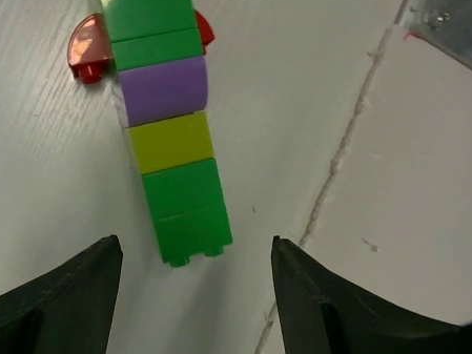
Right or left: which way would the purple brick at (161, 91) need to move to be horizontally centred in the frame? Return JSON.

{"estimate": "right"}

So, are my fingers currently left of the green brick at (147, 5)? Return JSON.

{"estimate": false}

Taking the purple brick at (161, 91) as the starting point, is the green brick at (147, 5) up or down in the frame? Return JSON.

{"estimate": "up"}

